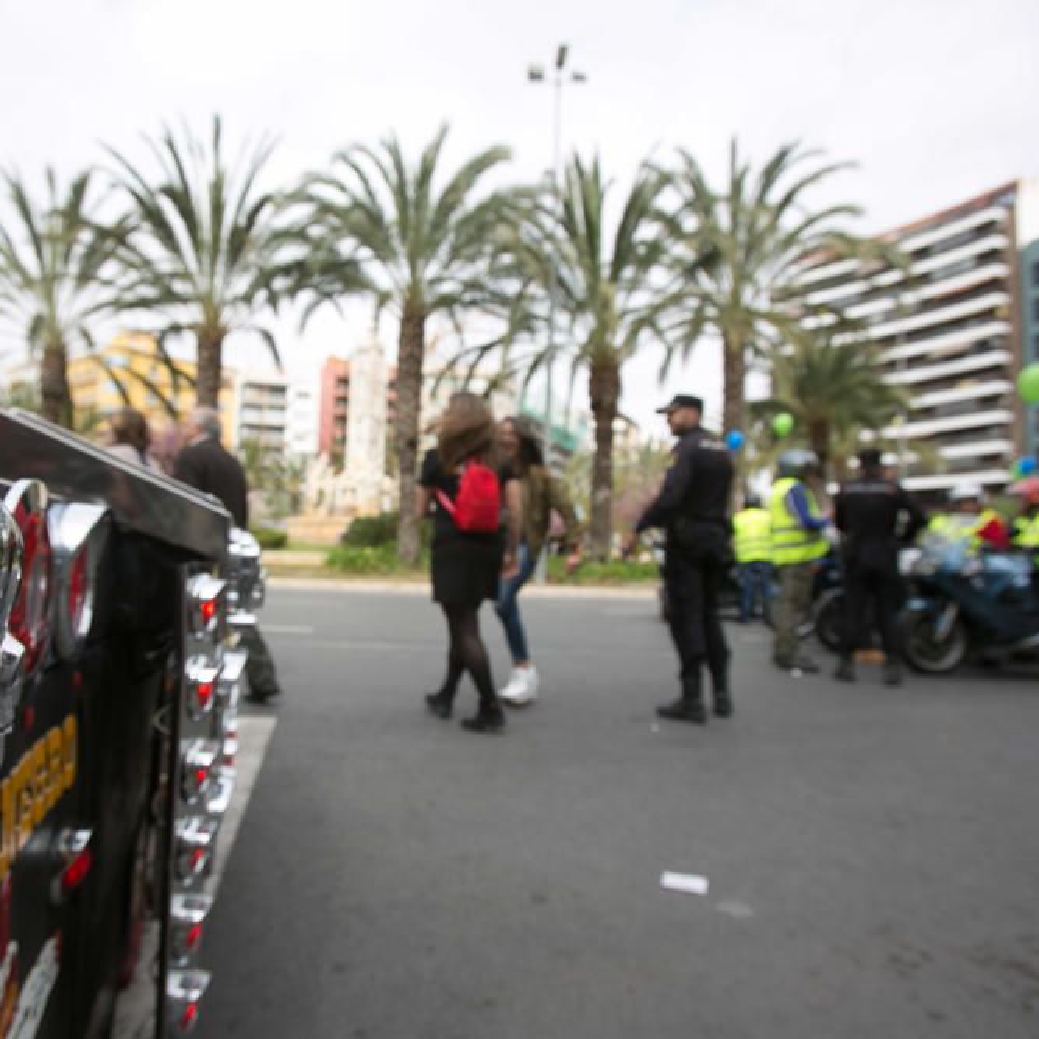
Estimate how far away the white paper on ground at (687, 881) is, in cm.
268.6
